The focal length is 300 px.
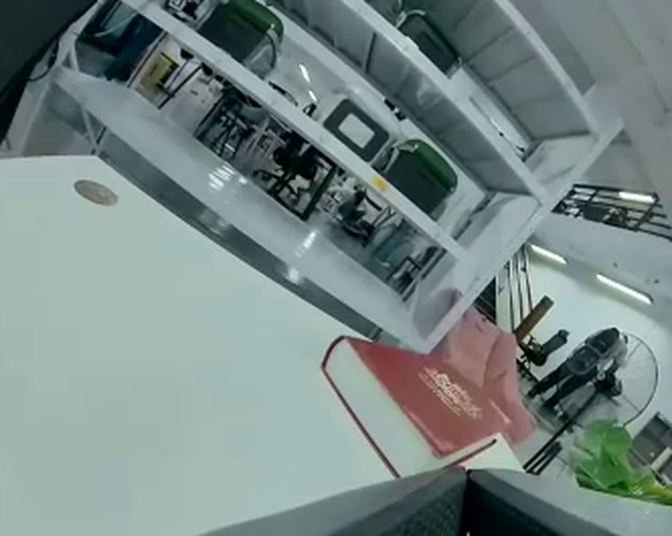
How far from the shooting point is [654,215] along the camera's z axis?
2.697 m

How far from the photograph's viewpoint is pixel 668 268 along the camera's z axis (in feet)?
7.625

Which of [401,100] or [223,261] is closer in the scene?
[223,261]

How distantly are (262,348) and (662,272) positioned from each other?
4.738 meters

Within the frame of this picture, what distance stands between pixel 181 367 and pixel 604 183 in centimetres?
599.0

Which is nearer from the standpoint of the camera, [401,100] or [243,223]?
[243,223]

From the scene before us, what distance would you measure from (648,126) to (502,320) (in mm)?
3504

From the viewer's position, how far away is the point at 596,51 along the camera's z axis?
1315 millimetres

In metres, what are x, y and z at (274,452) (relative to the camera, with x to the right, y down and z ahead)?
(-0.053, 0.129, 0.207)

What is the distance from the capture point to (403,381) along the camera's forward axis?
0.311m

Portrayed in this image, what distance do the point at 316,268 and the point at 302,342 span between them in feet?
2.919

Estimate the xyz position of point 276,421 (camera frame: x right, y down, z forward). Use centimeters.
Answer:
(-5.4, 11.9, 23.6)

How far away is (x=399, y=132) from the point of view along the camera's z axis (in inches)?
47.05

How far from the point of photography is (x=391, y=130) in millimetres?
1166

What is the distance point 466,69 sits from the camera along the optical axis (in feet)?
4.804

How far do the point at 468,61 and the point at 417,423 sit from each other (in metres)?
1.790

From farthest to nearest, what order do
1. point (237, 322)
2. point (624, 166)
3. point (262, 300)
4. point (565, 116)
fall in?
point (624, 166) > point (565, 116) > point (262, 300) > point (237, 322)

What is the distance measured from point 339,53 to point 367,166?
85.4 cm

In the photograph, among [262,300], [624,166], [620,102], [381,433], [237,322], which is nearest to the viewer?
[381,433]

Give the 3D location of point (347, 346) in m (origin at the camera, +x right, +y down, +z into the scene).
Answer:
(0.009, 0.082, 0.321)

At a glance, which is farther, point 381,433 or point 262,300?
point 262,300

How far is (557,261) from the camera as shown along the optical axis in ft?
15.657

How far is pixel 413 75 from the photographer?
109.4 centimetres
